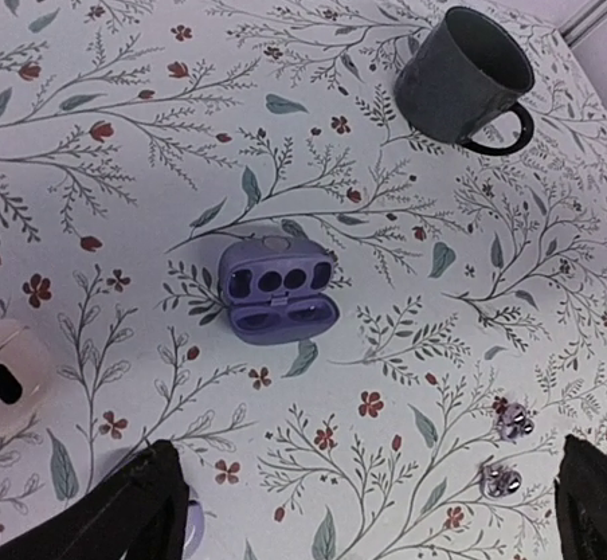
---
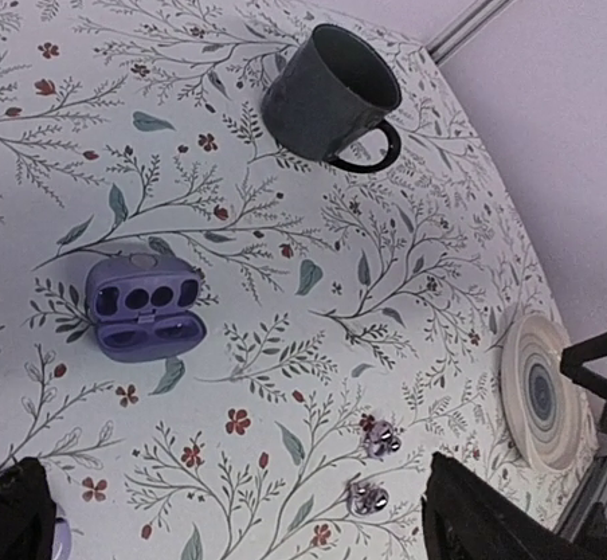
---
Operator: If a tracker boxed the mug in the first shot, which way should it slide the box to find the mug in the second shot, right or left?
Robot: Left.
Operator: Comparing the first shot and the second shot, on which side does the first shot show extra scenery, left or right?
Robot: Left.
